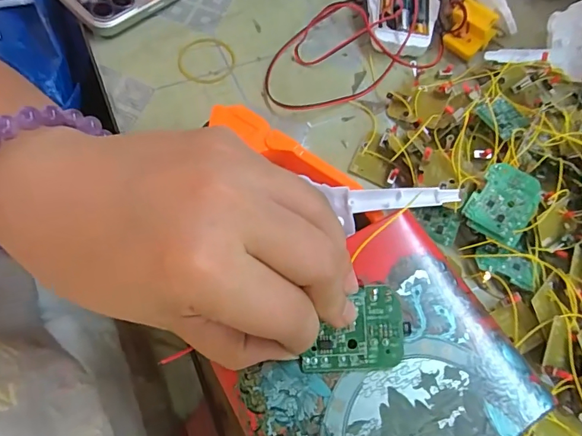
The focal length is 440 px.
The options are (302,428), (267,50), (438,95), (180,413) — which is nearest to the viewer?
(302,428)

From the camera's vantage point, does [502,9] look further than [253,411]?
Yes

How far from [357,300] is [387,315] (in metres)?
0.014

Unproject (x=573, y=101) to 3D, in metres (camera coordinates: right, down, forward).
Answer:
(0.235, -0.097, 0.358)

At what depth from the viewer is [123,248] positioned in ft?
0.434

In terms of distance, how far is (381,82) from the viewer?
1.210 ft

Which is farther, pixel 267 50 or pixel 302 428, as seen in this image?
pixel 267 50

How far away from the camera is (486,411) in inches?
7.00

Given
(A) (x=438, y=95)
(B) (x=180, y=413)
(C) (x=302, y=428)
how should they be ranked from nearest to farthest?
(C) (x=302, y=428), (A) (x=438, y=95), (B) (x=180, y=413)

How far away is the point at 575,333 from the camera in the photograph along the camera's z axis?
10.32 inches

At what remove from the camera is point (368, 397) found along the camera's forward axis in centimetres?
17.9

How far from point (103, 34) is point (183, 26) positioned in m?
0.066

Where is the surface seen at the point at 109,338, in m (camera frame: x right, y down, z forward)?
(-0.138, 0.092, 0.339)

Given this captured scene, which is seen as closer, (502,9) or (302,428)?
(302,428)

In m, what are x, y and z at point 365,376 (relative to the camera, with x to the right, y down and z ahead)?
(0.031, 0.066, 0.182)

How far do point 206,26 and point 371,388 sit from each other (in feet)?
1.112

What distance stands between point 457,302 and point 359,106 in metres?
0.208

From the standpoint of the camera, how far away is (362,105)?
0.360m

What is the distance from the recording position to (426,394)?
7.08 inches

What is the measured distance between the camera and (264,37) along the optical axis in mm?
388

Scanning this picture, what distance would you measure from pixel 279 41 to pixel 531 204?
244mm

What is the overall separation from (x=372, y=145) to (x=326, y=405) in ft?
0.693

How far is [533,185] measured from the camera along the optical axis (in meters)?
0.278
